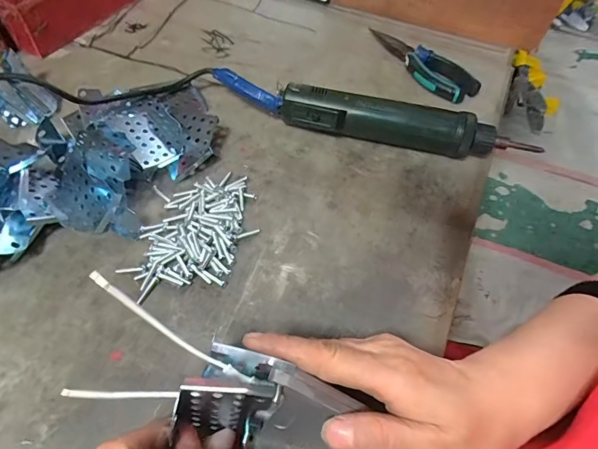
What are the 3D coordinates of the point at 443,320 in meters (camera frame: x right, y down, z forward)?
(0.108, 0.072, 0.294)

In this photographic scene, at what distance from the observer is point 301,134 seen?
397 mm

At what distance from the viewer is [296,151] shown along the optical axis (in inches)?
15.18

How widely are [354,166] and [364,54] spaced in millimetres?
187

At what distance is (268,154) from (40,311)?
0.743 feet

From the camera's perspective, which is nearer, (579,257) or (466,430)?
(466,430)

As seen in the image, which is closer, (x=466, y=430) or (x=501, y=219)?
(x=466, y=430)

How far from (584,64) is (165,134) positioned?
2280 mm

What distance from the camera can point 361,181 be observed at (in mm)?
367

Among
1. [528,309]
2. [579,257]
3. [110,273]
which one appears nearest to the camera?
[110,273]

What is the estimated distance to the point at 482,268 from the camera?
120.9cm

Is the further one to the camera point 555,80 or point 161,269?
point 555,80

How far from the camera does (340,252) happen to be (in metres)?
0.323

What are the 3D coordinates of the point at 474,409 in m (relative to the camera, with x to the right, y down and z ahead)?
(0.092, 0.097, 0.205)

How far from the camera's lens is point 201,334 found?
276 millimetres

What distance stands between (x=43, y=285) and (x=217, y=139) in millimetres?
197

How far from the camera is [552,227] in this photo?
52.52 inches

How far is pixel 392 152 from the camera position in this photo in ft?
1.288

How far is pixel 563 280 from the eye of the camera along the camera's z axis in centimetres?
120.1

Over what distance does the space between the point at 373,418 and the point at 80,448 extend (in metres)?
0.174

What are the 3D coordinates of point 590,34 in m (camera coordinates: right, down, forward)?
(1.549, -1.011, 2.090)

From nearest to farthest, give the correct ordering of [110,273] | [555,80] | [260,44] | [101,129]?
[110,273] → [101,129] → [260,44] → [555,80]

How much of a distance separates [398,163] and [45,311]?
32.2 centimetres
